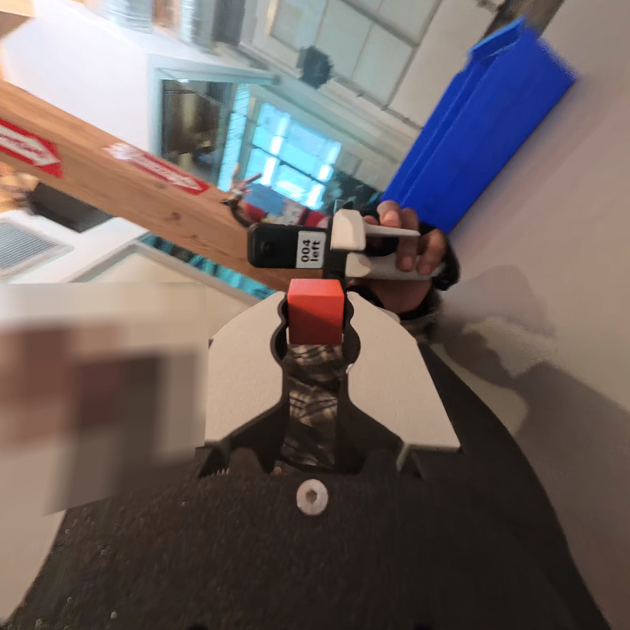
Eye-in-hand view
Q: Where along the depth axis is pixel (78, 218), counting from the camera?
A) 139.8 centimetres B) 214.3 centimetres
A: B
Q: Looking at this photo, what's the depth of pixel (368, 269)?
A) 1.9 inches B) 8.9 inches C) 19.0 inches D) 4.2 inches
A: B
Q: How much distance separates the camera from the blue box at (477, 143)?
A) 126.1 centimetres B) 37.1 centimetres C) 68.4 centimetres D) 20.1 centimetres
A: B
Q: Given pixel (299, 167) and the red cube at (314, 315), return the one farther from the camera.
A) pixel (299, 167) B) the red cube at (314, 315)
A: A
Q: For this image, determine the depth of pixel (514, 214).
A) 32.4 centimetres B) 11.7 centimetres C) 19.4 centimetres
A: A
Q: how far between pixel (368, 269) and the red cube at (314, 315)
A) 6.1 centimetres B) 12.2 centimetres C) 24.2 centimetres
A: B
